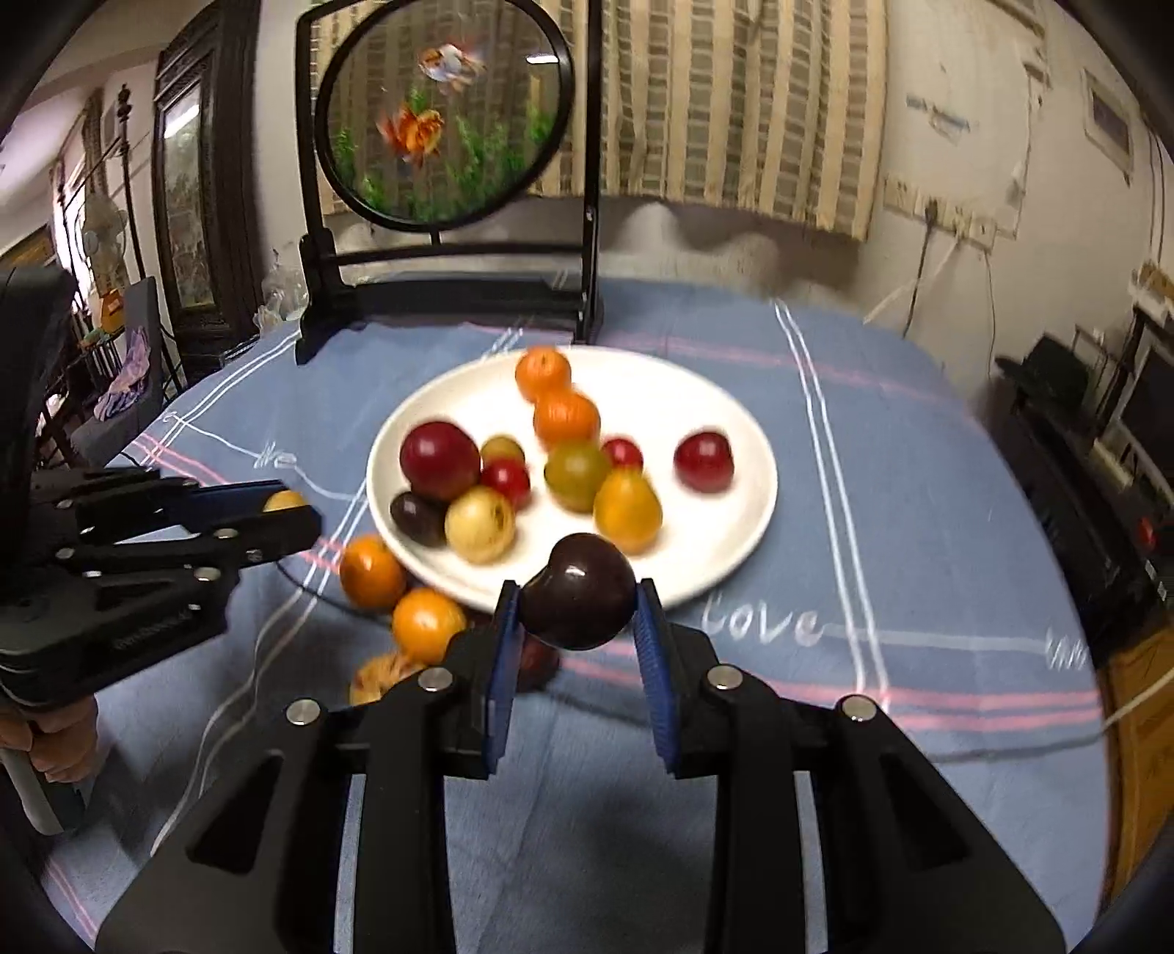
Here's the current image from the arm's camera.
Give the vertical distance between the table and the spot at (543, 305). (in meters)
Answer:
0.024 m
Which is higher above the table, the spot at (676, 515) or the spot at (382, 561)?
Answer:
The spot at (382, 561)
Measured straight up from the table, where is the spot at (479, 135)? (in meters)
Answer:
0.212 m
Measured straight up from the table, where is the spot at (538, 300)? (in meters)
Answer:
0.029 m
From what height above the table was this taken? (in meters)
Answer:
0.196 m
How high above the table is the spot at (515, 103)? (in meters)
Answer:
0.242 m
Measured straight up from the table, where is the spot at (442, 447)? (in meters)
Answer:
0.067 m
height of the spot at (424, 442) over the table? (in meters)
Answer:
0.069 m
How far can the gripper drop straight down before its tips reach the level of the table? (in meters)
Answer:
0.081 m
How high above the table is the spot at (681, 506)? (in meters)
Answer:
0.000 m
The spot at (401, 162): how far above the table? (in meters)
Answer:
0.196 m
